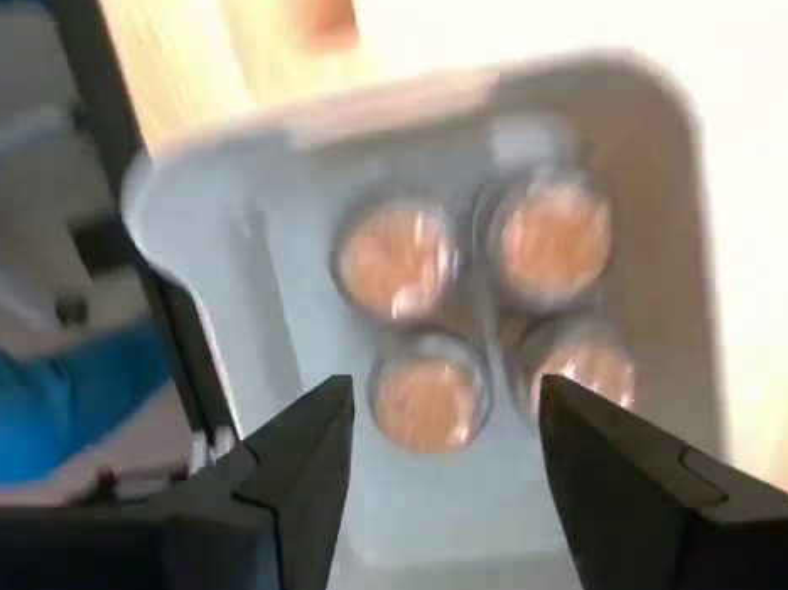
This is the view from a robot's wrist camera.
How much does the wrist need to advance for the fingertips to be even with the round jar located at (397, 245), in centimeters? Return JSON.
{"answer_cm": 6.0}

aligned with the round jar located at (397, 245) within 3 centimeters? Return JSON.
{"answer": true}

